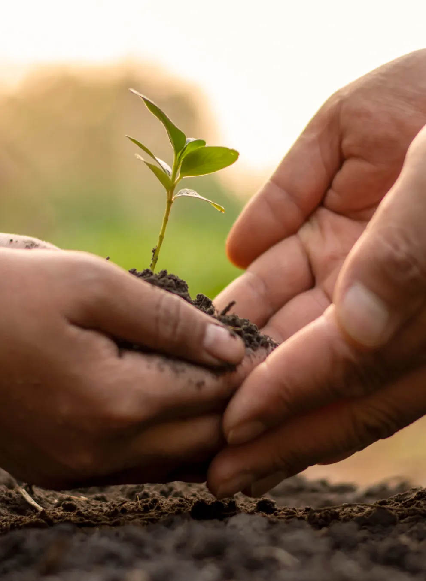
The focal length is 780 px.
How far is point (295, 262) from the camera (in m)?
0.329
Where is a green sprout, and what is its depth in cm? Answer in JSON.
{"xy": [181, 165], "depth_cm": 25.9}
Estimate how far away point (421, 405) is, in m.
0.219
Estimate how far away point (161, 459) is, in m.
0.219
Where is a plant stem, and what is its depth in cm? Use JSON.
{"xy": [162, 229], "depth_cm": 26.2}
